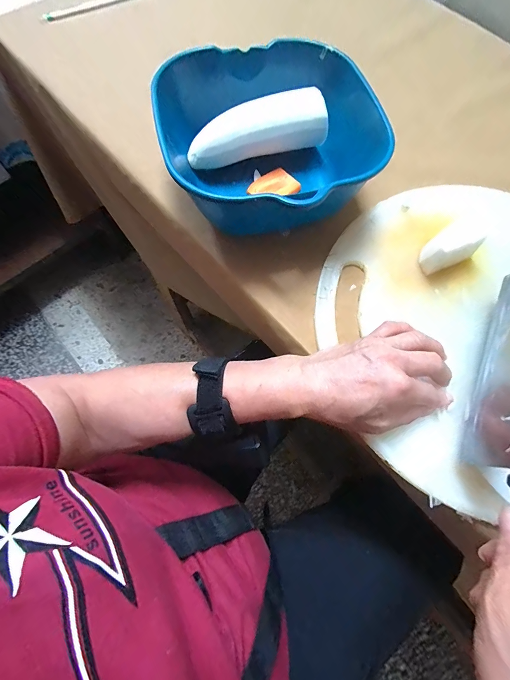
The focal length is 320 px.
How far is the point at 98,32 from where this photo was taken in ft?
1.792

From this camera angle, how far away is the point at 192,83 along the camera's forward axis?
338 mm

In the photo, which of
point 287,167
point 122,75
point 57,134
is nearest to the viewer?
point 287,167

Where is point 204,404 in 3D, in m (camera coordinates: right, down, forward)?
(-0.041, 0.052, 0.257)

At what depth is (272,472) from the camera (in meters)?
0.473

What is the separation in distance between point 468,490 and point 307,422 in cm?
25.2

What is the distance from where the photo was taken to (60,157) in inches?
33.14

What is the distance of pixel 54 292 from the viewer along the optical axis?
43.05 inches

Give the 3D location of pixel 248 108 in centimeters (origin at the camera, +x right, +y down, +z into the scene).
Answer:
(-0.7, -24.5, 33.7)

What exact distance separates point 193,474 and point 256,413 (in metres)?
0.185

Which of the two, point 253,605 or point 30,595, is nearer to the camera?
point 30,595

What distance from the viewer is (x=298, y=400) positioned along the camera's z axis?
25.3cm

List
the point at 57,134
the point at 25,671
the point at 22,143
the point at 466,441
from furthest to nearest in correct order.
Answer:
the point at 22,143 > the point at 57,134 > the point at 466,441 > the point at 25,671

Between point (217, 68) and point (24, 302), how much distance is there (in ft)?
3.304

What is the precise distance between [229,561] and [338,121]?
47.4 cm

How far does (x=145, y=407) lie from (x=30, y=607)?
13.0cm

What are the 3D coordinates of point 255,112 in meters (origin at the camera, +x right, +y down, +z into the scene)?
(0.001, -0.241, 0.337)

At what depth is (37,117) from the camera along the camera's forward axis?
2.331ft

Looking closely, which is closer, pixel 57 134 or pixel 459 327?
pixel 459 327

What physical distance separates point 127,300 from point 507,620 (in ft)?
3.872

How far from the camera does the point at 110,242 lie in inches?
41.99

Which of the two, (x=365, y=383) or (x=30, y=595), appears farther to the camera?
(x=365, y=383)

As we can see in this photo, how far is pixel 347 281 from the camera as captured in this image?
0.334 meters
